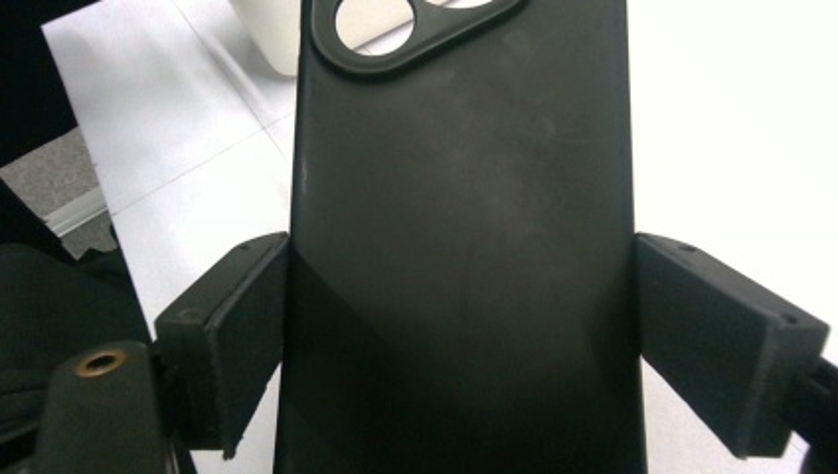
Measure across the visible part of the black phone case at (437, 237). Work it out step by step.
Real size: about 6.4 cm
Endpoints: (291, 237), (631, 237)
Size in the image = 631 - 291 = 340 px
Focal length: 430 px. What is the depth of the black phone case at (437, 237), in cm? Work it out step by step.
Distance from the camera = focal length * real size / size in the image = 430 * 6.4 / 340 = 8.1 cm
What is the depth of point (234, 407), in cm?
6.4
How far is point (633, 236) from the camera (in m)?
0.08
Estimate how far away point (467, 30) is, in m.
0.08
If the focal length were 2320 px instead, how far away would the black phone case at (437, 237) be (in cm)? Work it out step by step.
Distance from the camera = focal length * real size / size in the image = 2320 * 6.4 / 340 = 43.7 cm
